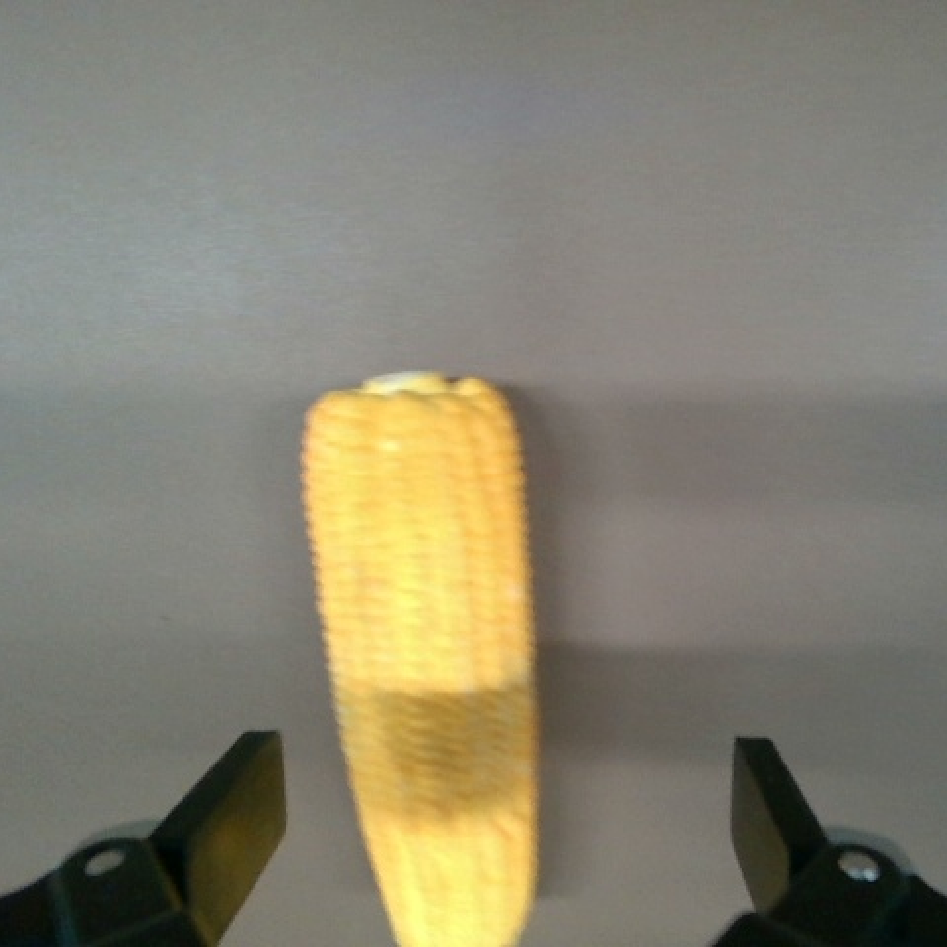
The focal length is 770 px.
### To aim straight at the corn near column 409, row 454, how far up or down in the tool frame should the gripper travel?
64 millimeters up

### Right or left: which way to slide the gripper toward the corn near column 409, row 454?
left

### Along the approach direction, how far is the corn near column 409, row 454 past the fingertips?
around 9 millimeters

